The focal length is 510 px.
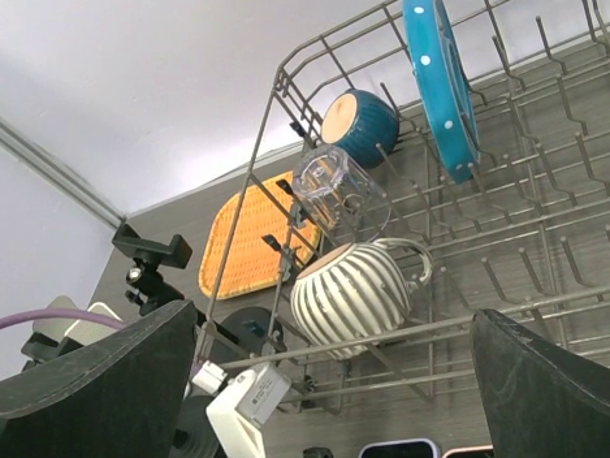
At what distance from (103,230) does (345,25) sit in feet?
2.19

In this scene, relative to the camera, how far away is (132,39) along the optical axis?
0.76m

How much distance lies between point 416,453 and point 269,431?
0.17 metres

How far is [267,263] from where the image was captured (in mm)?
676

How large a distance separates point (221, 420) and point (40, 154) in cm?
80.5

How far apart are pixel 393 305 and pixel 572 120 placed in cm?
30.0

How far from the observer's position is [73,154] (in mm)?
966

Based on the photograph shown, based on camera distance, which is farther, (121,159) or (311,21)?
(121,159)

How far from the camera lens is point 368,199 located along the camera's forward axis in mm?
533

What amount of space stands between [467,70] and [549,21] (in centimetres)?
11.0

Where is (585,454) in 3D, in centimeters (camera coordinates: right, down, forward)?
(4.5, 3.6, 7.5)

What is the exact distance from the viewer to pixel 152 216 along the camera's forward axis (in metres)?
0.97

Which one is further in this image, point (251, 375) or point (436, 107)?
point (436, 107)

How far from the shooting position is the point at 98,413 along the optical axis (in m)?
0.09

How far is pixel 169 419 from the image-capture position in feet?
0.43

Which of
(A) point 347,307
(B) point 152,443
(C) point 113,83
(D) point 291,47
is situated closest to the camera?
(B) point 152,443

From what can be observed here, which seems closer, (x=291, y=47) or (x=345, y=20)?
(x=345, y=20)

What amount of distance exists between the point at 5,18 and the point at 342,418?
72.2 centimetres

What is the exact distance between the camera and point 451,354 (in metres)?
0.46

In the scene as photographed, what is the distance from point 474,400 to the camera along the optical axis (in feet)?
1.38

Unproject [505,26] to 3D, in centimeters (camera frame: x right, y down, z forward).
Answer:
(24.5, -24.7, 62.0)

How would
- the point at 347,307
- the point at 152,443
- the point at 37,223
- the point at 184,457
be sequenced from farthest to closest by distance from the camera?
the point at 37,223 > the point at 184,457 > the point at 347,307 > the point at 152,443

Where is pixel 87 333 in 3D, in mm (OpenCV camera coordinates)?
(-259, 126, 620)
